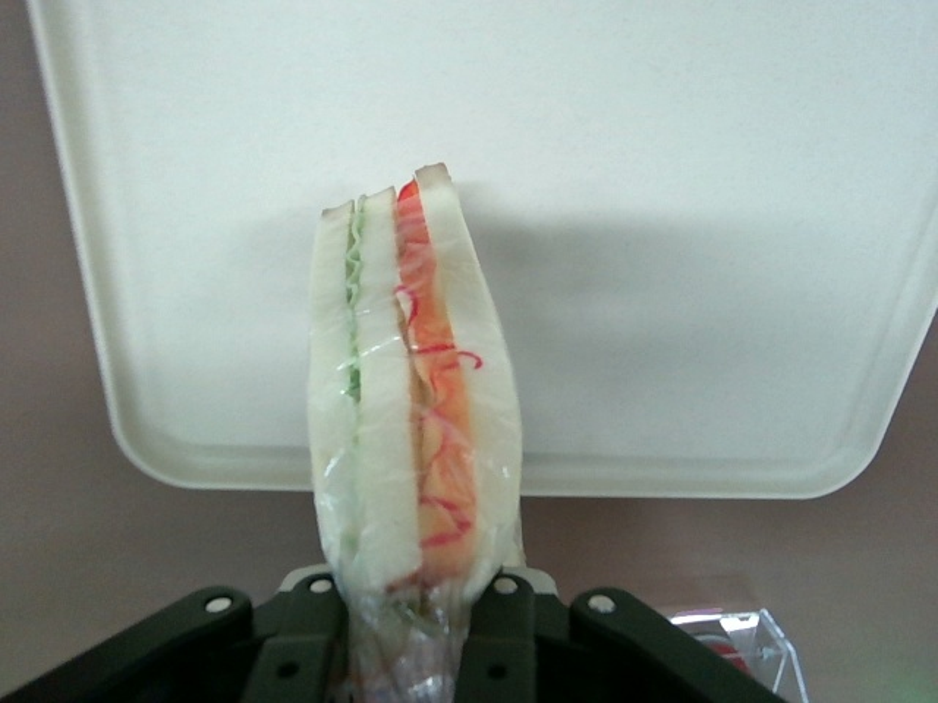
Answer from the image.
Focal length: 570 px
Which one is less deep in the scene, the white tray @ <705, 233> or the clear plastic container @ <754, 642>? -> white tray
